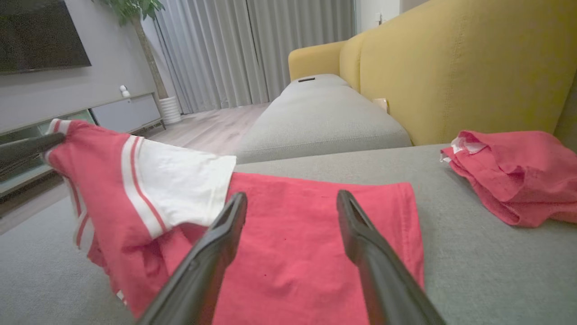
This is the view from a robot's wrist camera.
The spot at pixel (x=252, y=210) — depth? (Unit: millimetres) 258
The spot at pixel (x=486, y=83) — depth? (Unit: millimetres) 478
The spot at pixel (x=128, y=124) — depth? (Unit: millimetres) 2392
The spot at pixel (x=166, y=117) — depth? (Unit: millimetres) 3166
The spot at pixel (x=269, y=204) — depth? (Unit: millimetres) 262
The spot at pixel (x=226, y=178) — depth? (Unit: millimetres) 265
